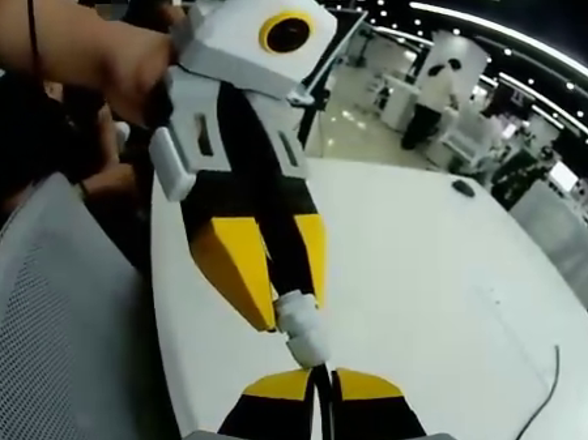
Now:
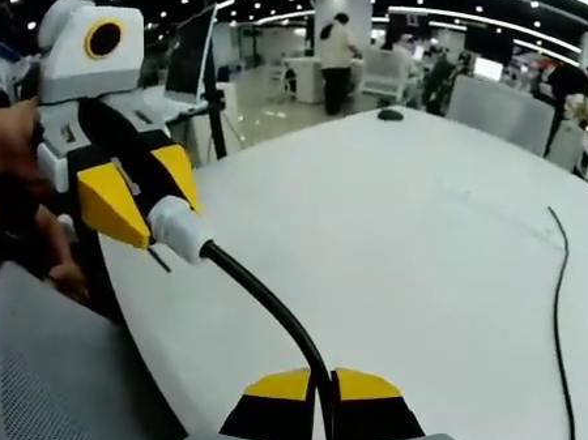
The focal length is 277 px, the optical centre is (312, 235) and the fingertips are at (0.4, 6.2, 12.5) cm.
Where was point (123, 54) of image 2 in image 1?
[297, 61]
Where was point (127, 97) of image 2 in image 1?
[275, 106]
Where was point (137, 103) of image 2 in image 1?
[283, 122]
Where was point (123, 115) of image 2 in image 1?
[269, 136]
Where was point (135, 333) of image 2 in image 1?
[156, 307]
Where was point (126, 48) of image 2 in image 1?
[302, 57]
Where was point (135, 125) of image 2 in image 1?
[280, 162]
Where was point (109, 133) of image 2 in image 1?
[250, 159]
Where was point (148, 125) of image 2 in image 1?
[292, 168]
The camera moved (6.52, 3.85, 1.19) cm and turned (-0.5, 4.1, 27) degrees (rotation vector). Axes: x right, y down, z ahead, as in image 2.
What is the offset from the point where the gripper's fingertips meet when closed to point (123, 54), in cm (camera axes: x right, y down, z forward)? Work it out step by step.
In image 1: (297, 61)
Lens distortion: too large to triangulate
Estimated depth ≈ 13.1 cm
Right of the camera ≈ -13.5 cm
Down from the camera ≈ -13.0 cm
From the fingertips = (right, down, depth) - fingertips = (-13.5, -13.0, 13.1) - (0.4, 6.2, 12.5) = (-13.9, -19.2, 0.6) cm
If I closed now, would that point be between the fingertips? no
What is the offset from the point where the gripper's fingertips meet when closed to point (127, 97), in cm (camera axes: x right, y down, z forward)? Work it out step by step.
In image 1: (275, 106)
Lens distortion: too large to triangulate
Estimated depth ≈ 15.1 cm
Right of the camera ≈ -13.6 cm
Down from the camera ≈ -10.1 cm
From the fingertips = (right, down, depth) - fingertips = (-13.6, -10.1, 15.1) - (0.4, 6.2, 12.5) = (-14.0, -16.3, 2.6) cm
If I closed now, would that point be between the fingertips? no
